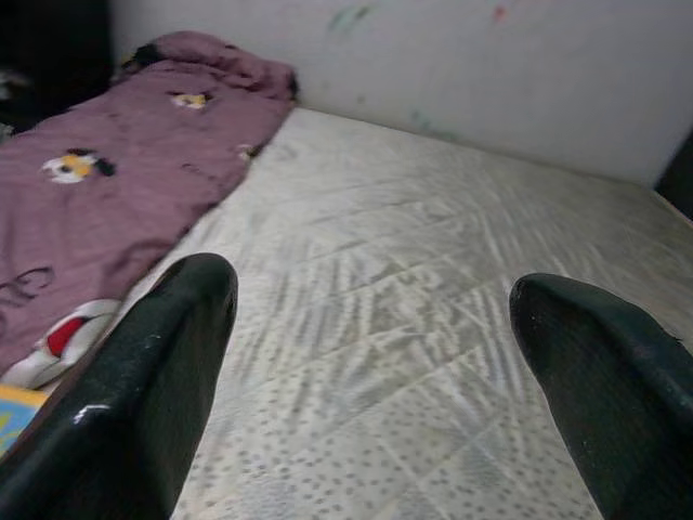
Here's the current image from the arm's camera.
Comparing the blanket at (99, 196) and the surface at (421, 393), the smaller distance from the camera belongs to the surface at (421, 393).
The distance between the lens and the surface at (317, 267) is 72.6 centimeters.
The depth of the surface at (487, 391) is 58.0 centimeters.
Ranking the surface at (234, 376) and the surface at (373, 255) by depth, the farther comes out as the surface at (373, 255).
The depth of the surface at (44, 356) is 46.2 centimeters.
